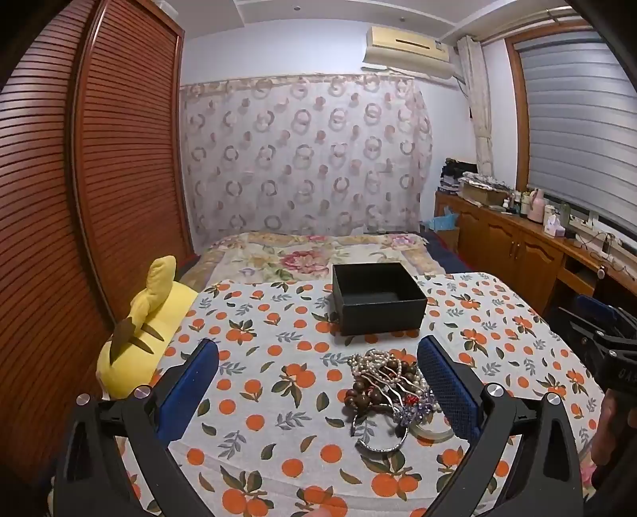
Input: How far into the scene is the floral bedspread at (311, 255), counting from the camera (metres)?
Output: 1.344 metres.
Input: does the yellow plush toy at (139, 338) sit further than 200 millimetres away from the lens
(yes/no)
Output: Yes.
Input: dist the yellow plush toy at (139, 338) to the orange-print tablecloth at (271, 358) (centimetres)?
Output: 36.9 centimetres.
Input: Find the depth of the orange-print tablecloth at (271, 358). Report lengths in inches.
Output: 12.3 inches.
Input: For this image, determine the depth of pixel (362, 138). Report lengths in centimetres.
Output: 194.3 centimetres.
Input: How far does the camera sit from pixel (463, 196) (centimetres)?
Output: 178.5 centimetres.
